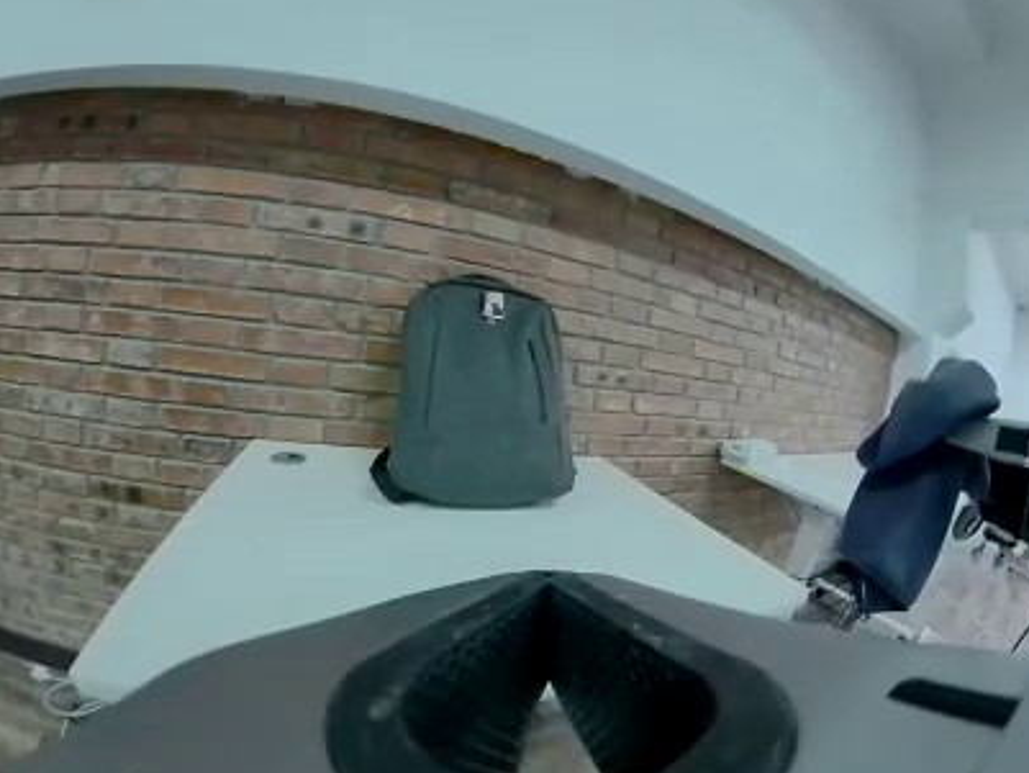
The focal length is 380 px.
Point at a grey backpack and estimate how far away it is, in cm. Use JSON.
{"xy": [483, 435], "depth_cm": 56.7}
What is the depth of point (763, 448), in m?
1.093
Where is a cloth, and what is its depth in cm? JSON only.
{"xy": [894, 455], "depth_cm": 24.6}
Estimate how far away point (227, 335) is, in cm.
62.7
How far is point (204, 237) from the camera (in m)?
0.577
